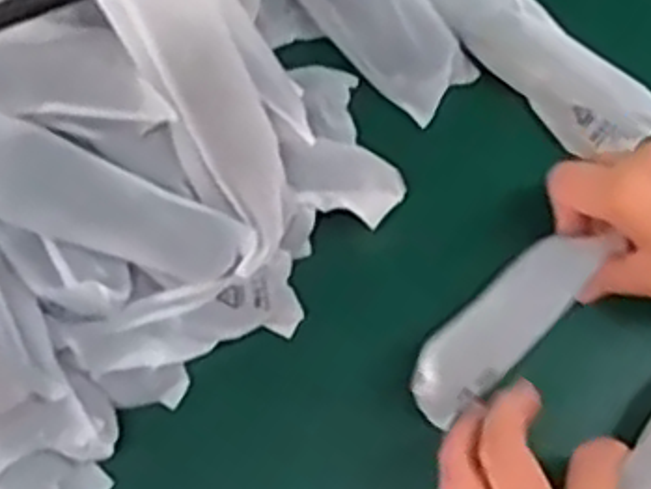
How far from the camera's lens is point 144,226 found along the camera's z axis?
1.670 ft

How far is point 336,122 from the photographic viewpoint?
56.4 cm

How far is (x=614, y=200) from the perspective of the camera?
0.471 metres

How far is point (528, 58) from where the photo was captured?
0.549 meters

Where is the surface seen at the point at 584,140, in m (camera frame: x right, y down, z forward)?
(0.138, -0.055, 0.544)

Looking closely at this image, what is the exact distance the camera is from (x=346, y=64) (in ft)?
1.882

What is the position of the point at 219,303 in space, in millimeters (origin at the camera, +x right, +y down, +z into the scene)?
(-50, 29, 525)

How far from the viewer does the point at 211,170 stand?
505 millimetres

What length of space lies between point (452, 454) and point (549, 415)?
0.113 meters

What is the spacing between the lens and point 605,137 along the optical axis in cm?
53.5

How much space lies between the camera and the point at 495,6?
55.0 cm

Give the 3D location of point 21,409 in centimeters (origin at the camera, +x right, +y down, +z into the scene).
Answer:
(-13.1, 7.3, 48.2)

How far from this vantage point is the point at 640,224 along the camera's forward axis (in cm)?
46.6

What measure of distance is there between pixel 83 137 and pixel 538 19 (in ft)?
0.771
